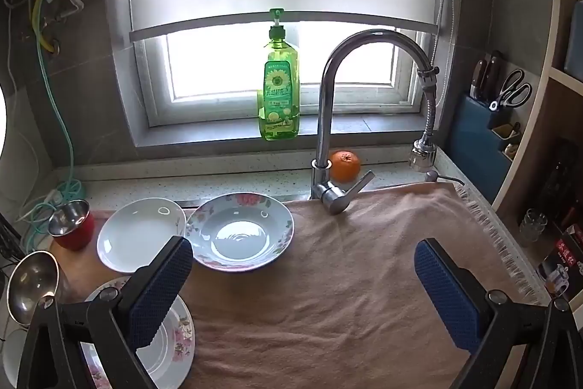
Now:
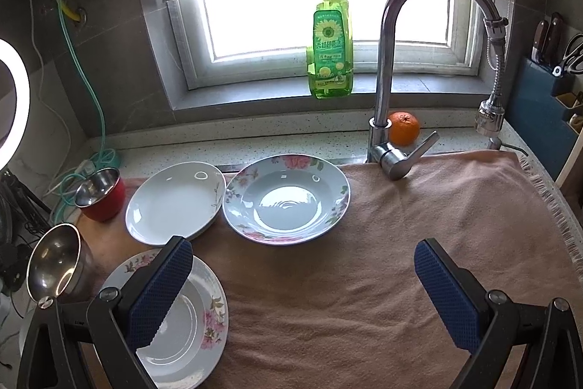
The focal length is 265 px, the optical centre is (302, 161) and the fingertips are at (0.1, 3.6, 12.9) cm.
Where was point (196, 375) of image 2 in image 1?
[170, 384]
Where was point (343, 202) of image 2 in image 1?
[288, 234]
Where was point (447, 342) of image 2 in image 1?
[386, 350]
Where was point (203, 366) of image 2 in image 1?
[176, 376]
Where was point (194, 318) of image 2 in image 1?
[165, 336]
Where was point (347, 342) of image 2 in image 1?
[296, 352]
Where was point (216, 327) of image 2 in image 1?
[185, 342]
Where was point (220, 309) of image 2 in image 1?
[187, 327]
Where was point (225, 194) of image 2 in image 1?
[185, 228]
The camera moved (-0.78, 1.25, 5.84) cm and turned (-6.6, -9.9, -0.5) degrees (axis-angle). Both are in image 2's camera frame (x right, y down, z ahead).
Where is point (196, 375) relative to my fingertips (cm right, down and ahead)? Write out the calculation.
Same point in image 1: (170, 384)
Lens distortion: too large to triangulate
Estimated depth ≈ 18.9 cm
Right of the camera ≈ -10.8 cm
Down from the camera ≈ 21.8 cm
From the fingertips = (right, down, depth) − fingertips = (-10.8, 21.8, 18.9) − (0.1, 3.6, 12.9) = (-10.9, 18.2, 6.0) cm
Between the fingers? no
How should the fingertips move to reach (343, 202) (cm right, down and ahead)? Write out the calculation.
Same point in image 1: (288, 234)
Lens distortion: too large to triangulate
Estimated depth ≈ 34.7 cm
Right of the camera = (x − centre x) × depth ÷ focal length = (343 − 302) × 34.7 ÷ 265 = 5.4 cm
Down from the camera = (y − centre y) × depth ÷ focal length = (202 − 161) × 34.7 ÷ 265 = 5.4 cm
From the fingertips = (right, down, depth) − fingertips = (5.4, 5.4, 34.7) − (0.1, 3.6, 12.9) = (5.3, 1.8, 21.8) cm
Between the fingers? no
